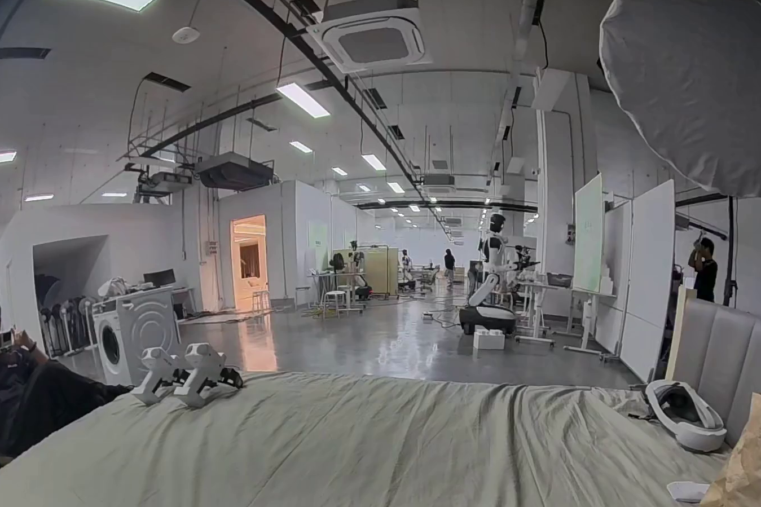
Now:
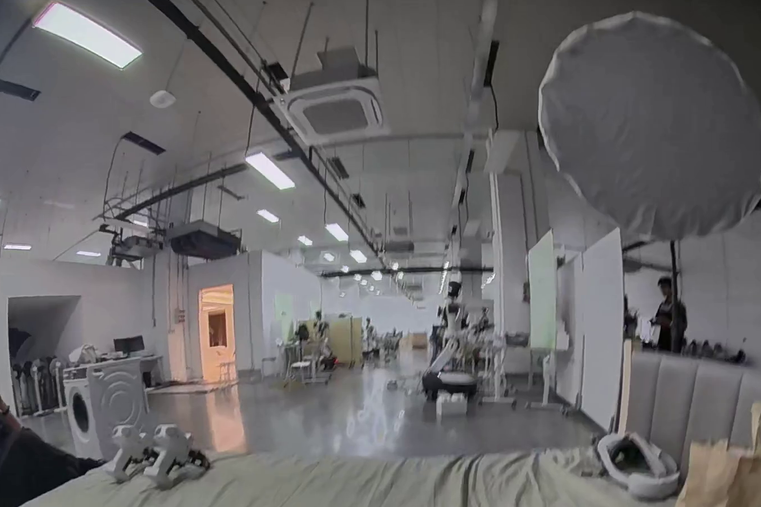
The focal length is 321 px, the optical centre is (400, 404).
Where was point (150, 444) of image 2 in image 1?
[181, 364]
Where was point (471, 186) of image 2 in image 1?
[516, 122]
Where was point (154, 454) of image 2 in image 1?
[184, 375]
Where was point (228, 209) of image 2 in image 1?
[259, 140]
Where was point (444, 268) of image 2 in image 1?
[485, 204]
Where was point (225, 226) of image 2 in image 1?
[256, 158]
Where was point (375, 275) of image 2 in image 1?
[413, 207]
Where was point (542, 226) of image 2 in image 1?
[590, 169]
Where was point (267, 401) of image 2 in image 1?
[300, 329]
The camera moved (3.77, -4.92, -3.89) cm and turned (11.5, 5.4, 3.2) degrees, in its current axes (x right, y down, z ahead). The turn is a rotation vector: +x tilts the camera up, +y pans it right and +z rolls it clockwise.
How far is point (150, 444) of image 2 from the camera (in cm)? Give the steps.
Same point in image 1: (181, 364)
Lens distortion: too large to triangulate
Depth ≈ 94.0 cm
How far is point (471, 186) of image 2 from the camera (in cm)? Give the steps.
Same point in image 1: (516, 122)
Lens distortion: too large to triangulate
Depth ≈ 577.3 cm
